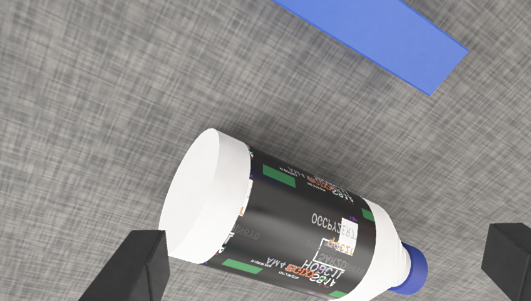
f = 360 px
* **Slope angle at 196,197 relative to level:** 90°
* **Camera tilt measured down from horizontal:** 54°
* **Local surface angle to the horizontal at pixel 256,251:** 8°
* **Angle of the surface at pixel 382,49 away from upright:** 90°
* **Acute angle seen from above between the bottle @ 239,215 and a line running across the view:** 34°
